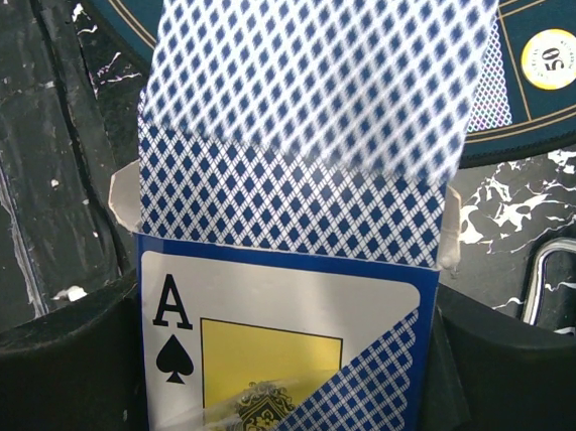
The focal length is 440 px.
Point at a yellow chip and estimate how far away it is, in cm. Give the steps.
Pixel: (553, 52)
Edge pixels: (552, 29), (552, 89)
Apparent span = 89 - 29 = 60 px
Actual span ≈ 4.0 cm
Distance from the camera = focal length · actual span / apparent span = 440 · 4.0 / 60 = 29.3 cm
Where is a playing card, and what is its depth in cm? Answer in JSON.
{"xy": [261, 318], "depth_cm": 9.1}
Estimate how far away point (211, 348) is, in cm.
9.5
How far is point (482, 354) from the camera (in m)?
0.064
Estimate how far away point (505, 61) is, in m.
0.298
